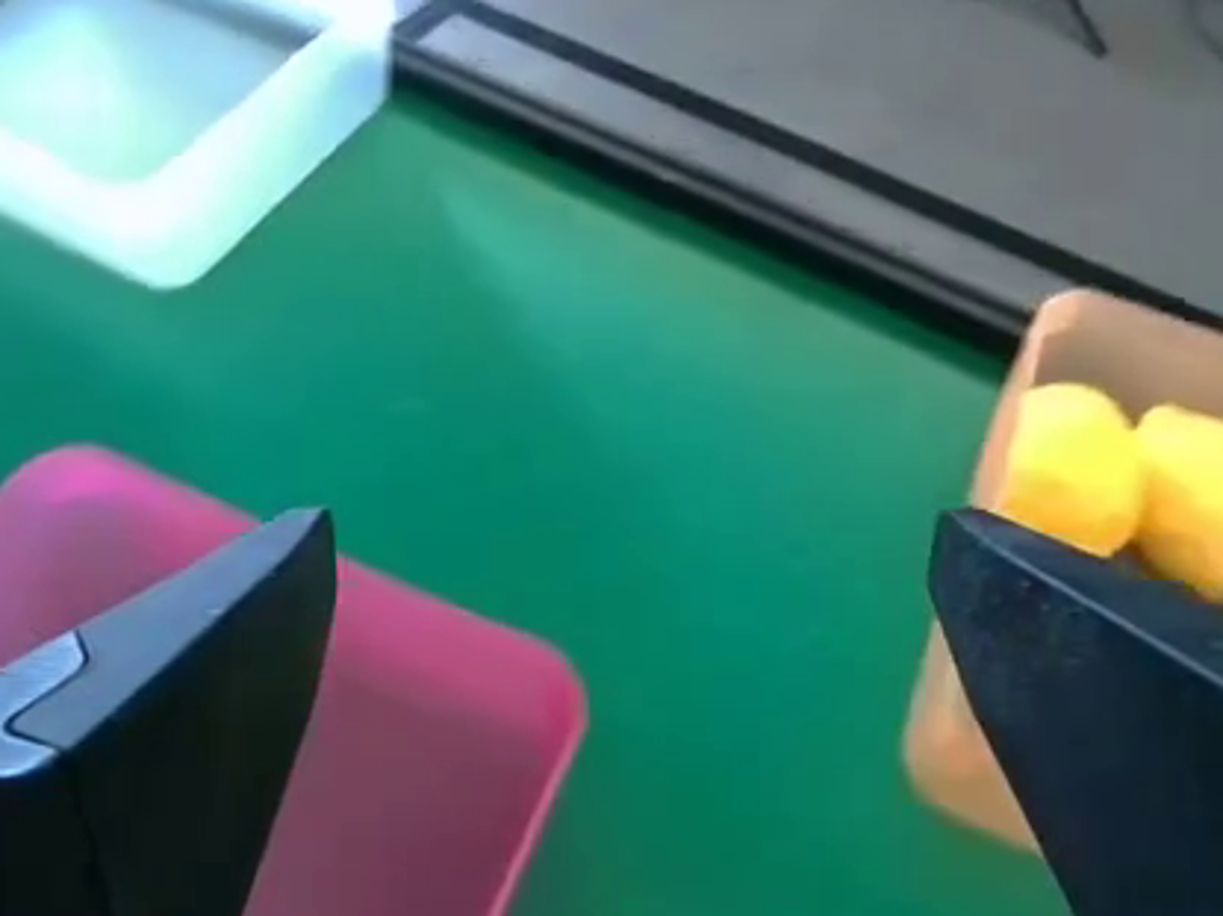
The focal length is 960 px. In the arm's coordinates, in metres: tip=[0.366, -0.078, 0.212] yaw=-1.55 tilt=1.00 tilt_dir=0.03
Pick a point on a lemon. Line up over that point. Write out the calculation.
Lemon: at (1215, 537)
Going straight down, the gripper lands at: (611, 904)
Offset right in the picture ≈ 0.209 m
Offset up in the picture ≈ 0.109 m
Picture right, in the arm's axes = (cos(yaw), sin(yaw)) = (cos(-1.55), sin(-1.55)) = (0.021, -1.000)
Picture up, in the arm's axes = (-sin(yaw), cos(yaw)) = (1.000, 0.021)
Move = offset right × picture right + offset up × picture up = 0.209 × (0.021, -1.000) + 0.109 × (1.000, 0.021) = (0.113, -0.207) m
New position = tip + move = (0.366, -0.078) + (0.113, -0.207) = (0.479, -0.285) m
Distance to move = √(0.113² + (-0.207)²) = 0.236 m
Lined up to begin with (within 0.02 m)? 0.236 ≥ 0.02, so no
